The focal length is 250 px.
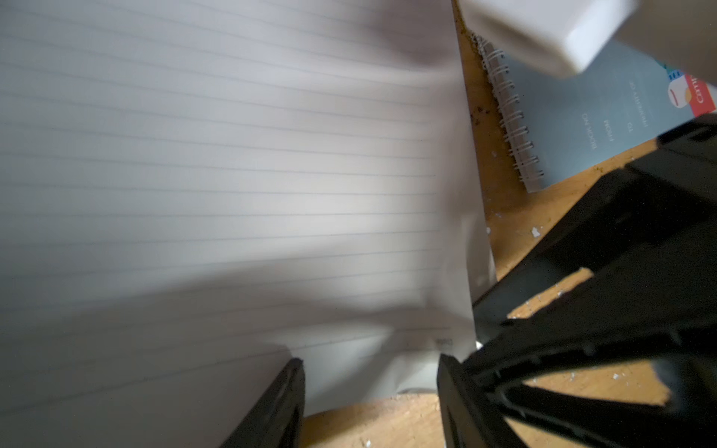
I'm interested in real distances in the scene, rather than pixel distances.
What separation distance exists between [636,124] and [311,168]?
22.5 cm

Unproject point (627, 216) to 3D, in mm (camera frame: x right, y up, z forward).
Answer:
(90, 3, 85)

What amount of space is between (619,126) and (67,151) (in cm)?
28.0

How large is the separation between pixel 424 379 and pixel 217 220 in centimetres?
10.9

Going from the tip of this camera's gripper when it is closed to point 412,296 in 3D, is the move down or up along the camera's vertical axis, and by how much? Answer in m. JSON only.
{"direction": "up", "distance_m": 0.020}

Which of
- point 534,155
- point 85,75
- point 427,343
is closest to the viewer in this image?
point 85,75

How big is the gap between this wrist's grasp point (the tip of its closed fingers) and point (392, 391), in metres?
0.027

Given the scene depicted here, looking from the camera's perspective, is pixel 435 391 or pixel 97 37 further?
pixel 435 391

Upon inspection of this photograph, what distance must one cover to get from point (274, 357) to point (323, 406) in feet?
0.091

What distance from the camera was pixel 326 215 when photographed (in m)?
0.101

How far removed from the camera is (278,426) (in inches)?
2.71

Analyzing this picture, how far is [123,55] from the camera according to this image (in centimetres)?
8.5

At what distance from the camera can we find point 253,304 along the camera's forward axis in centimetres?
9.4

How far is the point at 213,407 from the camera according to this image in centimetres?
8.9

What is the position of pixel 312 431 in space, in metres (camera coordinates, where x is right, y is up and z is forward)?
(-0.021, -0.077, 0.100)

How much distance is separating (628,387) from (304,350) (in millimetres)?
216

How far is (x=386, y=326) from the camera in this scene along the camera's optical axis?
11.1 centimetres

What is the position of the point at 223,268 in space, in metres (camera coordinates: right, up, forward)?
(-0.052, -0.015, 0.091)

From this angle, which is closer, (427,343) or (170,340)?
(170,340)

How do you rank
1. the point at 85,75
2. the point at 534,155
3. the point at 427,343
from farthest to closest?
the point at 534,155
the point at 427,343
the point at 85,75

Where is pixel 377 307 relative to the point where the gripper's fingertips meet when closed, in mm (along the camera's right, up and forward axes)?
(5, 17, 14)

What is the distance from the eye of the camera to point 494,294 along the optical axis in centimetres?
11.4

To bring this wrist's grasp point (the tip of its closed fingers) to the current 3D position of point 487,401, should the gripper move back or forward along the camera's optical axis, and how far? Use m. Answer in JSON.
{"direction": "back", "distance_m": 0.024}

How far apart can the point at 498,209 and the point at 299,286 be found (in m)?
0.111

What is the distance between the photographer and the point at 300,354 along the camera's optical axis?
10.0 centimetres

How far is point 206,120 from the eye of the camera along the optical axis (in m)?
0.090

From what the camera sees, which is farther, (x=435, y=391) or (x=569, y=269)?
(x=435, y=391)
